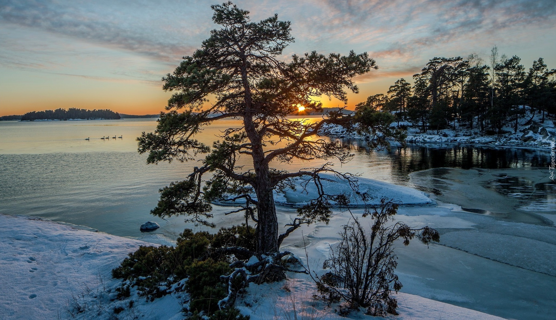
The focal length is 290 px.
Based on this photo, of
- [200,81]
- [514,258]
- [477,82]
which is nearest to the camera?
[200,81]

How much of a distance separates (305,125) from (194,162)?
113 feet

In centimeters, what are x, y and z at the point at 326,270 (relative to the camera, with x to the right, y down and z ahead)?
(175, 398, 1041)

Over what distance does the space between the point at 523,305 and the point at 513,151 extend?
46.0 metres

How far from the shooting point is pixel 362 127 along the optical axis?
24.1 feet

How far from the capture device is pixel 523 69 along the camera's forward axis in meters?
54.9

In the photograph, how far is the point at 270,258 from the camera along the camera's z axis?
25.5 ft

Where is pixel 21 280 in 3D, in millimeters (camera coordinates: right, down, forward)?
(-7165, 3386, 8078)

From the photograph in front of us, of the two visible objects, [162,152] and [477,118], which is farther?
[477,118]

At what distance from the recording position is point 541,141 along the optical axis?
1873 inches

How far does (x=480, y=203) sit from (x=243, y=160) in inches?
1110

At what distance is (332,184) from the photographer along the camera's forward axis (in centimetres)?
2325

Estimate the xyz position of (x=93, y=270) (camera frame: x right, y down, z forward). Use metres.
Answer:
(-5.71, 3.43, 8.95)

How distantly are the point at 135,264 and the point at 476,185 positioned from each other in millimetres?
25663

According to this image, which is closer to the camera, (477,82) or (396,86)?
(477,82)

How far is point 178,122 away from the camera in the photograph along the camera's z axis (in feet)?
24.2

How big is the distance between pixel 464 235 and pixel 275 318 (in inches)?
463

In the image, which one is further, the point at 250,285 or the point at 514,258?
the point at 514,258

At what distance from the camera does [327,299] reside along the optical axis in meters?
6.77

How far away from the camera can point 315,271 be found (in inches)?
405

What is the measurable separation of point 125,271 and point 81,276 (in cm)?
149

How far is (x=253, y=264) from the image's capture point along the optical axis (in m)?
7.80

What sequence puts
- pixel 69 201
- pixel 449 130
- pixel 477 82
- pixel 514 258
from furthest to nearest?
pixel 449 130, pixel 477 82, pixel 69 201, pixel 514 258
